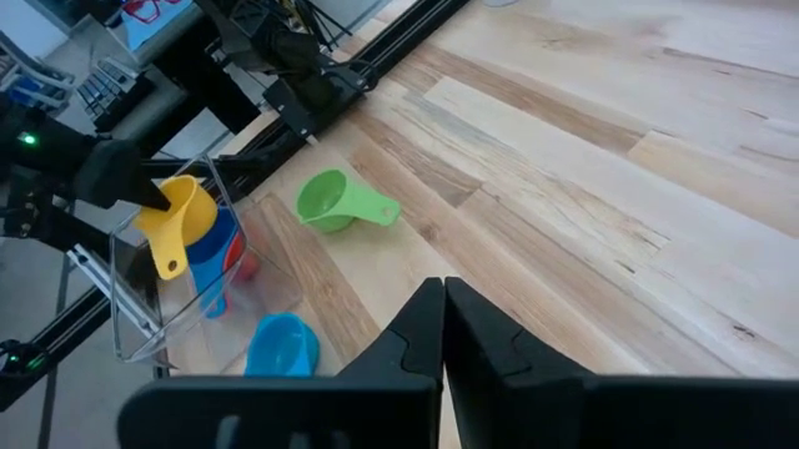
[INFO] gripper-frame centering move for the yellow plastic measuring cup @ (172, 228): 251 mm to the left, 91 mm down.
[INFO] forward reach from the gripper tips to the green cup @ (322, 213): 352 mm.
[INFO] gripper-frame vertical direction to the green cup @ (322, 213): Down.
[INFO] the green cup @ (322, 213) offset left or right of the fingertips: 108 mm to the left.
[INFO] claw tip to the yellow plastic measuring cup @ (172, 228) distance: 393 mm.
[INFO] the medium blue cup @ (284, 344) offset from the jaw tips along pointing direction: 232 mm.
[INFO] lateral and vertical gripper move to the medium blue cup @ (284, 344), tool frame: 130 mm to the left, 191 mm down.
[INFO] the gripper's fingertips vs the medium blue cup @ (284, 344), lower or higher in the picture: Higher.
